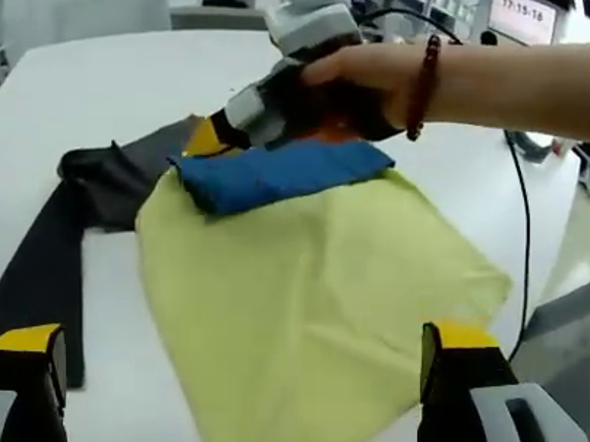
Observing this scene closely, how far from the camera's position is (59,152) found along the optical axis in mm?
304

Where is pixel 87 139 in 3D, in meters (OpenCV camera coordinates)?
(-0.272, -0.105, 0.334)

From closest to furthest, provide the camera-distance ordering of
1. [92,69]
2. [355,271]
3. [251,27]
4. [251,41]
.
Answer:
[355,271]
[92,69]
[251,41]
[251,27]

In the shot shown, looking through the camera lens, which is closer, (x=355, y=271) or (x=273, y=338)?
(x=273, y=338)

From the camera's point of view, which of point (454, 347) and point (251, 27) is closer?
point (454, 347)

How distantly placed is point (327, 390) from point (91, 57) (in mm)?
825

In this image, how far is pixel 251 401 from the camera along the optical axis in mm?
185

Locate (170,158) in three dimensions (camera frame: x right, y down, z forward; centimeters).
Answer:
(-14.4, -7.2, 33.6)

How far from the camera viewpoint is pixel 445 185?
45.9 cm

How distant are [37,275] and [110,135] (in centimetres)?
23.7

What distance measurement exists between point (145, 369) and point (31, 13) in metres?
2.639

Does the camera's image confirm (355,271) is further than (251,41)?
No

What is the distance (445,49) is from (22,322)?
1.170ft

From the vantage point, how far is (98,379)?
6.32 inches

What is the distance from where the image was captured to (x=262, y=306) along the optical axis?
0.789ft

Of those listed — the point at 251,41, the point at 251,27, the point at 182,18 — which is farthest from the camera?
the point at 251,27

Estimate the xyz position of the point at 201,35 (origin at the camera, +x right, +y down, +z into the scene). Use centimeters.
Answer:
(-28.5, -60.3, 85.0)

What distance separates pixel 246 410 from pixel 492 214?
456mm

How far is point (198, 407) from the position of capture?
0.564 feet

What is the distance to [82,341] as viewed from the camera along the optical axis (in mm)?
174

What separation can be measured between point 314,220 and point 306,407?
0.186 metres

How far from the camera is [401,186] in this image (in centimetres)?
41.6

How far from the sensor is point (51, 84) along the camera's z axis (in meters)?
0.436
